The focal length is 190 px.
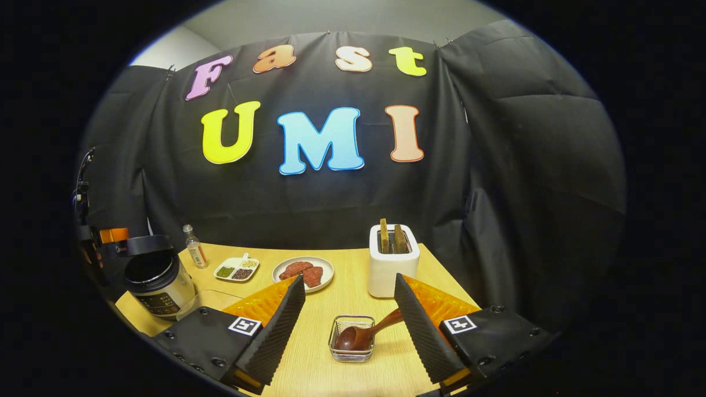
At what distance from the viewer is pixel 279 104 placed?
2.391 feet

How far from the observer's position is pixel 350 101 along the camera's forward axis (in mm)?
774

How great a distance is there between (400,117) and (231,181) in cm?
88.1

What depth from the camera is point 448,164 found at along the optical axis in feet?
2.786

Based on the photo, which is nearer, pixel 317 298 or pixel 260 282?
pixel 317 298

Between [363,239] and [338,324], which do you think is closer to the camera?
[338,324]

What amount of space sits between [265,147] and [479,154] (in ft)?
3.309

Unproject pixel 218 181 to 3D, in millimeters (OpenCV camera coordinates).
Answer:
(-652, -94, 731)

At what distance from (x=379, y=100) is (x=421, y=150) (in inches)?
13.80

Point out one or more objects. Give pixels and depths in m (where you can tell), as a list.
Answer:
- wire chopstick holder (352, 357)
- small bottle (195, 247): 0.494 m
- white toaster (391, 267): 0.398 m
- cooker (159, 287)

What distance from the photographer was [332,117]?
76.6 centimetres

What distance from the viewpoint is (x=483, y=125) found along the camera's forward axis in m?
0.670

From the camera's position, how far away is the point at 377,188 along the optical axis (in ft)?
2.767

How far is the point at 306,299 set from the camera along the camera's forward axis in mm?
432

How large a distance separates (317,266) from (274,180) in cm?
45.4

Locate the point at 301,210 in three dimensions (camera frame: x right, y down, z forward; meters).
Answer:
(-0.230, 0.063, 0.806)

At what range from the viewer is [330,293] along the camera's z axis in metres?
0.462

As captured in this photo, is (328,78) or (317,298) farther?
(328,78)
